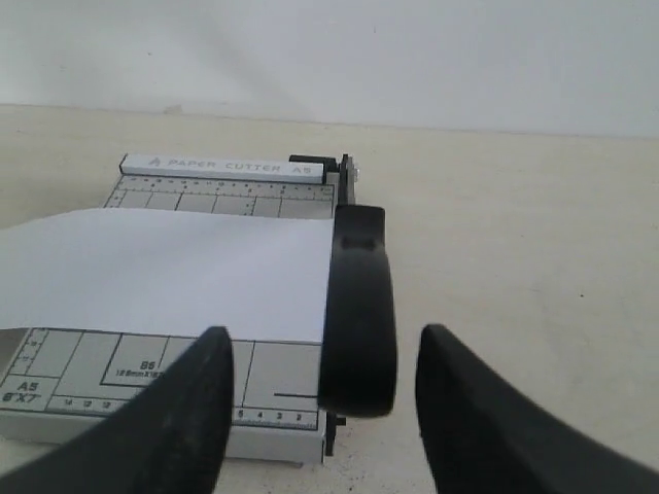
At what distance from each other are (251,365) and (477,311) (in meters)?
0.161

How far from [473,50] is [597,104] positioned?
0.438 feet

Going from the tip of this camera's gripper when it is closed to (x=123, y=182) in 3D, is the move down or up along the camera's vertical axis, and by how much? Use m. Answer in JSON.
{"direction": "up", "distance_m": 0.064}

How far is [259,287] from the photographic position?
313 mm

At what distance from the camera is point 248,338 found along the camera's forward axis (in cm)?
28.5

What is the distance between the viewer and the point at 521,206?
1.400 feet

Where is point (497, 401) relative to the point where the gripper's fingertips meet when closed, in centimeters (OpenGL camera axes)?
(2.8, 0.3, 3.7)

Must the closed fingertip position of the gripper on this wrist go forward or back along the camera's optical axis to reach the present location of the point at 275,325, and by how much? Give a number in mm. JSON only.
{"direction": "forward", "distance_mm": 172}

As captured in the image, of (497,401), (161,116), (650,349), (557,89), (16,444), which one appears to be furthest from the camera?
(161,116)

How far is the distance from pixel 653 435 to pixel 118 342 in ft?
0.986

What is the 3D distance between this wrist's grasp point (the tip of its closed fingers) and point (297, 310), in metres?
0.182

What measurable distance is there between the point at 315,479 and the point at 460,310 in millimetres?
146

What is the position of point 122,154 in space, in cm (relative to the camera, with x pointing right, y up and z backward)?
(-19.1, 6.6, -47.4)

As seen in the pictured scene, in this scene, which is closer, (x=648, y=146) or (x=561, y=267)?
(x=561, y=267)

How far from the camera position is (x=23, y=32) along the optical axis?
0.479 m

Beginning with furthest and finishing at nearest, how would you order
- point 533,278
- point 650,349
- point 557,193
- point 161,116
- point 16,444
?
point 161,116 → point 557,193 → point 533,278 → point 650,349 → point 16,444

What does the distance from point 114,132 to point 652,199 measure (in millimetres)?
493

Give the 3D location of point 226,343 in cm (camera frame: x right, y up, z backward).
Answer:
(-2.1, -2.5, -10.7)

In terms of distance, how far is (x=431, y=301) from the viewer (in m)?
0.352

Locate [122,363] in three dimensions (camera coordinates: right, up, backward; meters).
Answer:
(-0.110, -0.074, -0.272)

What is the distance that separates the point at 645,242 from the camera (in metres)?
0.395

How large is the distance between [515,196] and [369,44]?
186mm

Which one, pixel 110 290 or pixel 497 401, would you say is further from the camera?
pixel 110 290

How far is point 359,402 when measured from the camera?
10.5 centimetres

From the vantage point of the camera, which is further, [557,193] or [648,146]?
[648,146]

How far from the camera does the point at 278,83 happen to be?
19.46 inches

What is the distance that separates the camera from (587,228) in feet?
1.335
